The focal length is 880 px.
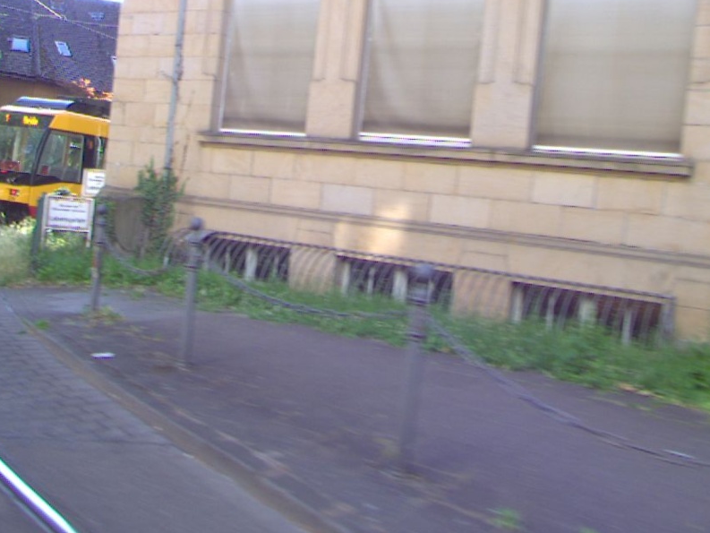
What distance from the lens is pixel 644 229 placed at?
10.2 meters

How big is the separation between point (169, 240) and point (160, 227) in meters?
0.48

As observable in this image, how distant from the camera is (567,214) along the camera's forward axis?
10.7 metres

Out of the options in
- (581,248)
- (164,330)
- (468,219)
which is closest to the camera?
(164,330)

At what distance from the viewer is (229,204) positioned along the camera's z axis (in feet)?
43.4

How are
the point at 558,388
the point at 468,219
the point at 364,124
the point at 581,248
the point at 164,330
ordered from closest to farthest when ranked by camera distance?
the point at 558,388
the point at 164,330
the point at 581,248
the point at 468,219
the point at 364,124

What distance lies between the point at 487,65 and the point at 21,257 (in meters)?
6.40

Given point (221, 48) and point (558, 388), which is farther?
point (221, 48)

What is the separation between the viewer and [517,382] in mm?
7056

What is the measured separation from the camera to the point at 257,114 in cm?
1334

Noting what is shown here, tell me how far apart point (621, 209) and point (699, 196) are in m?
0.84

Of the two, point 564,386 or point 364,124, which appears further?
point 364,124

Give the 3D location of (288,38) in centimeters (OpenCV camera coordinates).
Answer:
(-100, -329, 1304)

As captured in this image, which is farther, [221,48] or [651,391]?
[221,48]

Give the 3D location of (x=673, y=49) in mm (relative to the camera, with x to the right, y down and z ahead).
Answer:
(3673, -2413, 10283)

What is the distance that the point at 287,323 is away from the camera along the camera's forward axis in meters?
8.79

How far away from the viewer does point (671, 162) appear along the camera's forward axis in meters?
9.96

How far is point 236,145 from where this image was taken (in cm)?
1318

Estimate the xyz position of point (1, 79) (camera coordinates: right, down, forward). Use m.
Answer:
(-14.06, -7.15, 34.10)

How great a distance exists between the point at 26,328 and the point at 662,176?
697 centimetres

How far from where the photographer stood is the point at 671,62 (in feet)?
33.8

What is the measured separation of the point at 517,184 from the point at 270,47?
4511mm

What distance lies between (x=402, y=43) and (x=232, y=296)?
4375 millimetres
